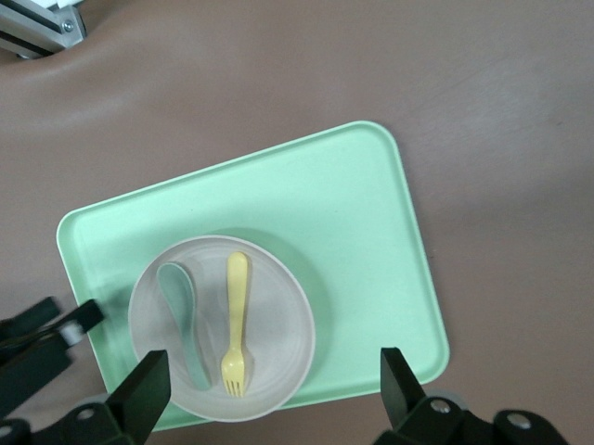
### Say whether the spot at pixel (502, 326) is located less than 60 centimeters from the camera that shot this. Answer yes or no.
yes

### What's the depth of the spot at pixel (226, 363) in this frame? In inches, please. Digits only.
15.0

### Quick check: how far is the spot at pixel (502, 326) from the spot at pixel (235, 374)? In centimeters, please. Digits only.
27.4

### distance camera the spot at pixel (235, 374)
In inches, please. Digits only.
14.9

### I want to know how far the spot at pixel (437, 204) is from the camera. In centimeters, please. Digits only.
34.3

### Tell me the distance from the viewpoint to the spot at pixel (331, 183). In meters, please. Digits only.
0.353

